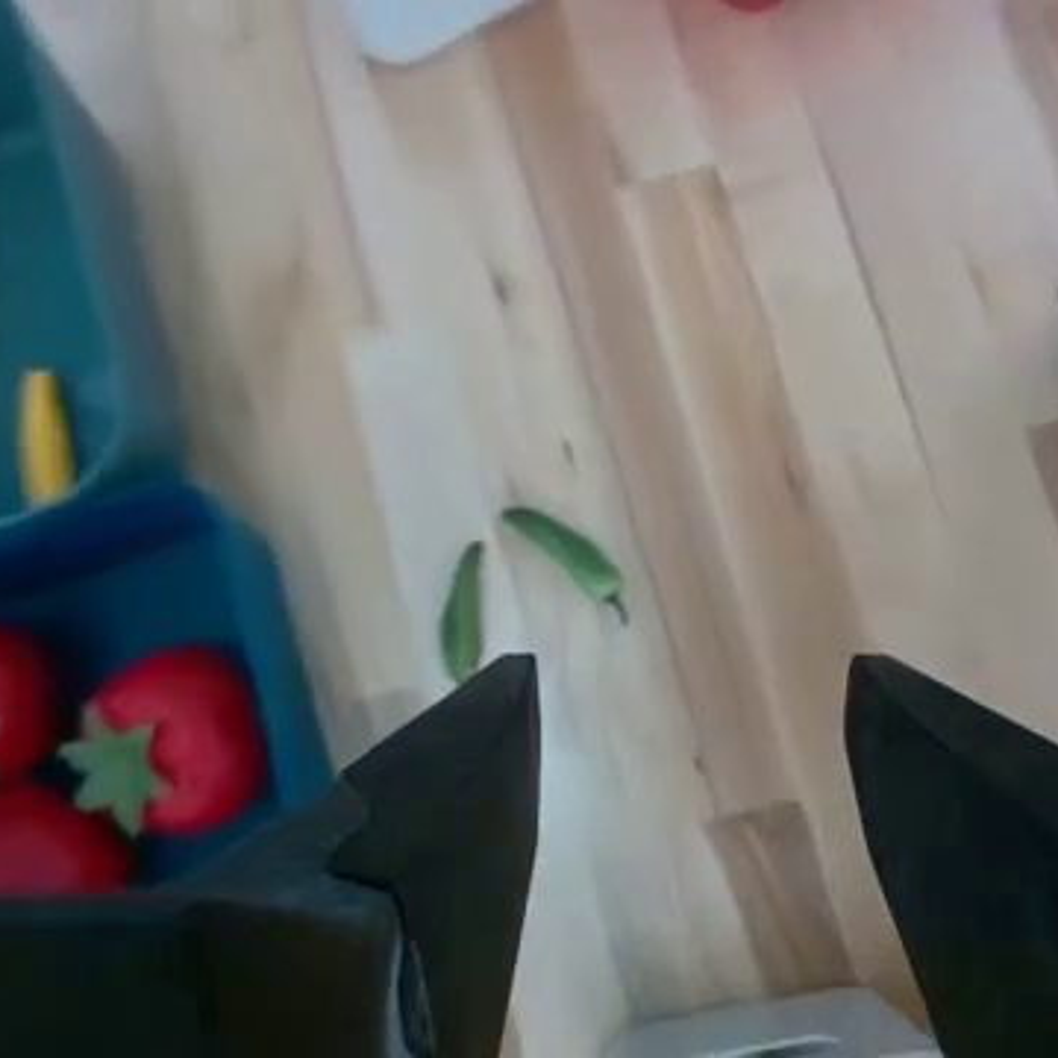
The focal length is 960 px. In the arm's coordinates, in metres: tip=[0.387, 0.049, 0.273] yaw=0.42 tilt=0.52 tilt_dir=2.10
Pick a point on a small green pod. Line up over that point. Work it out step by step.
Small green pod: at (553, 539)
Going straight down, the gripper lands at: (678, 703)
Gap right in the image ≈ -0.049 m
Gap up in the image ≈ 0.065 m
Image right, in the arm's axes = (cos(yaw), sin(yaw)) = (cos(0.42), sin(0.42)) = (0.913, 0.408)
Image up, in the arm's axes = (-sin(yaw), cos(yaw)) = (-0.408, 0.913)
Move = gap right × image right + gap up × image up = -0.049 × (0.913, 0.408) + 0.065 × (-0.408, 0.913) = (-0.071, 0.039) m
Goal = tip + move = (0.387, 0.049) + (-0.071, 0.039) = (0.316, 0.088) m
Distance to move = √((-0.071)² + 0.039²) = 0.081 m
Lined up already (within 0.02 m)? 0.081 ≥ 0.02, so no
